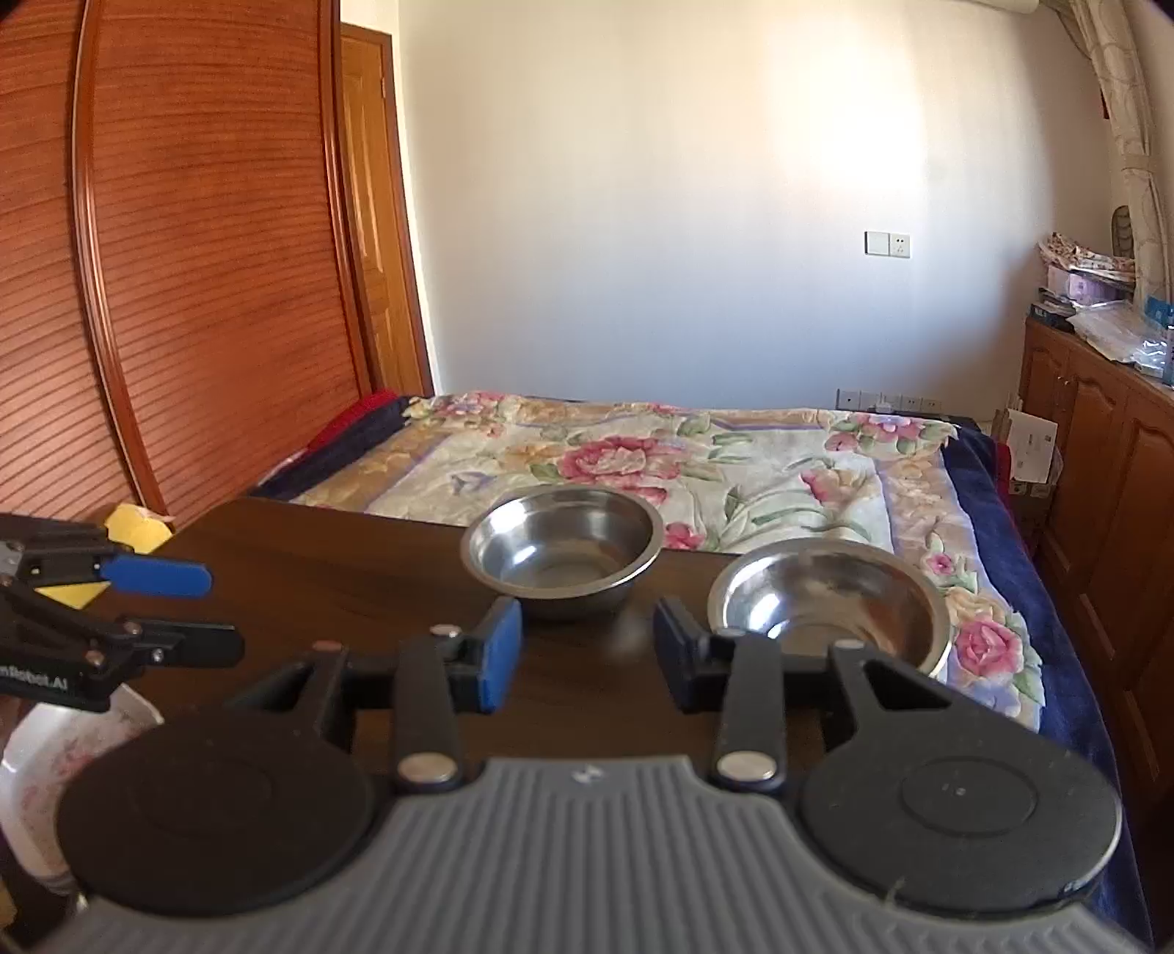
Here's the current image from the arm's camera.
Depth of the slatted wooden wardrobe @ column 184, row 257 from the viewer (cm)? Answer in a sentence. The z-distance from the camera to the slatted wooden wardrobe @ column 184, row 257 is 78.2 centimetres.
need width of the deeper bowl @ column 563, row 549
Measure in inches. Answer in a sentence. A grasp on the deeper bowl @ column 563, row 549 requires a jaw opening of about 4.7 inches.
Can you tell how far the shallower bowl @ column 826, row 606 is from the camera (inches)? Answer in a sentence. In camera coordinates, the shallower bowl @ column 826, row 606 has a depth of 11.3 inches.
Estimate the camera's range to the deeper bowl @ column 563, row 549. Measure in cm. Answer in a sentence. The range from the camera to the deeper bowl @ column 563, row 549 is 38.3 centimetres.
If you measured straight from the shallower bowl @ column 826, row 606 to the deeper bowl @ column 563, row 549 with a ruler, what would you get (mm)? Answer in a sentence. The straight-line distance between the shallower bowl @ column 826, row 606 and the deeper bowl @ column 563, row 549 is 184 millimetres.
